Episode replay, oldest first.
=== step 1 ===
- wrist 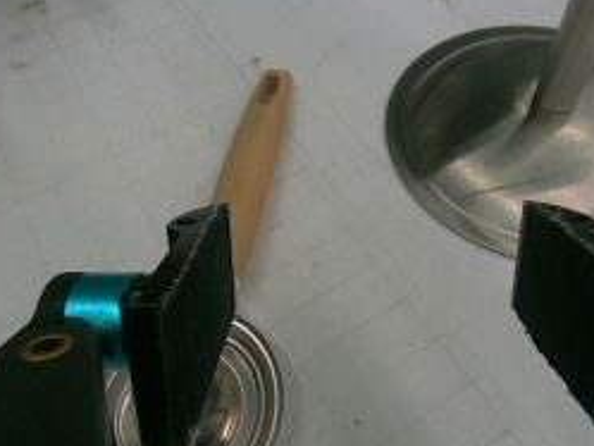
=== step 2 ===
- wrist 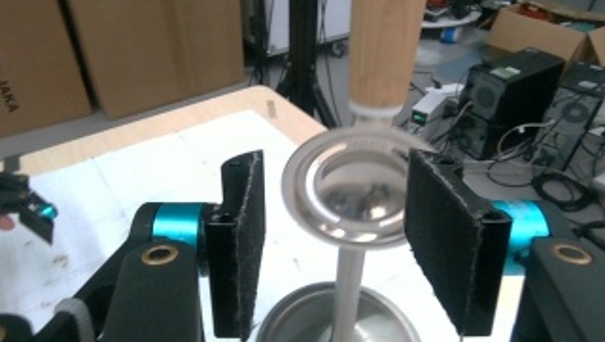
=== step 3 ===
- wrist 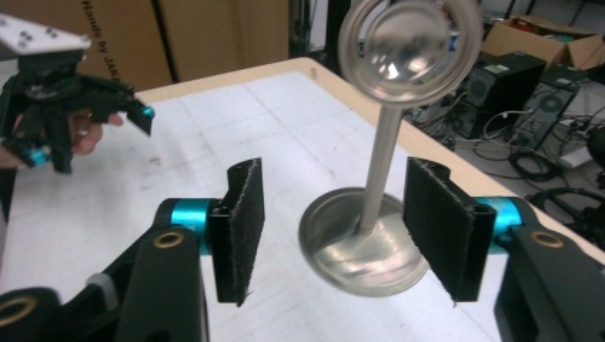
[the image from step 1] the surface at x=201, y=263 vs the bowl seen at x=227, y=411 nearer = surface at x=201, y=263
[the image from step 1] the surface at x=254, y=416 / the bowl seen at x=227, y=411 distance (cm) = 1
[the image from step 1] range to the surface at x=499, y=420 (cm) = 17
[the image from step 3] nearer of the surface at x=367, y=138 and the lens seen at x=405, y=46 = lens seen at x=405, y=46
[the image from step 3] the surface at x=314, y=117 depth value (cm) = 54
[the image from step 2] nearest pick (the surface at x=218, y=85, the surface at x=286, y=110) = surface at x=286, y=110
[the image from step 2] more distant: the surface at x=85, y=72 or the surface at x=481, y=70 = surface at x=85, y=72
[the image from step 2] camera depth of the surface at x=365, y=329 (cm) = 36
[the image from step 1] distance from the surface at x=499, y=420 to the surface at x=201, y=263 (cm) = 14
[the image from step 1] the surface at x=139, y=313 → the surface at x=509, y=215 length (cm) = 18
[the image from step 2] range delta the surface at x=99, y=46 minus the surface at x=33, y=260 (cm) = 125
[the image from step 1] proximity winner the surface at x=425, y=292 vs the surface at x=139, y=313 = surface at x=139, y=313
